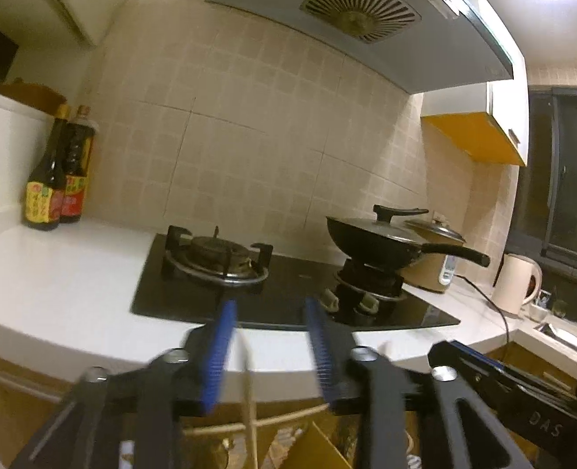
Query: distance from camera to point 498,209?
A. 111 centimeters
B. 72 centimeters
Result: A
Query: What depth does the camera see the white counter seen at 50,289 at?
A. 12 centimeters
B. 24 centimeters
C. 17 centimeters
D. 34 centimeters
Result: B
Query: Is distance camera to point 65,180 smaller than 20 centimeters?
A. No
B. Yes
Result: A
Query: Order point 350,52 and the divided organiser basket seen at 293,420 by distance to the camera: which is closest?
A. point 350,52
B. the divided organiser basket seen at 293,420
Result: B
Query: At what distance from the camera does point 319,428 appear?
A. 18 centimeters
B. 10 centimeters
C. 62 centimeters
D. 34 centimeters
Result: A
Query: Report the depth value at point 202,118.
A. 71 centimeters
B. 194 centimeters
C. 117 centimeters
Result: A
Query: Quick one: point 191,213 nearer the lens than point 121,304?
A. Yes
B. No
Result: B
